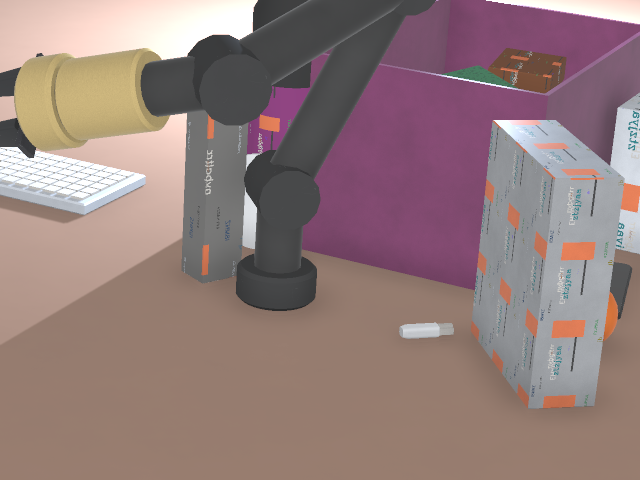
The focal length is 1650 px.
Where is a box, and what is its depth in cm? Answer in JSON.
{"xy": [213, 198], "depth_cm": 166.3}
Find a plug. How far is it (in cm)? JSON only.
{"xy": [425, 330], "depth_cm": 159.1}
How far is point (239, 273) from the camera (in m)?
1.645
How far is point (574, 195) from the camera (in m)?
1.398
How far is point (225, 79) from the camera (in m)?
1.350
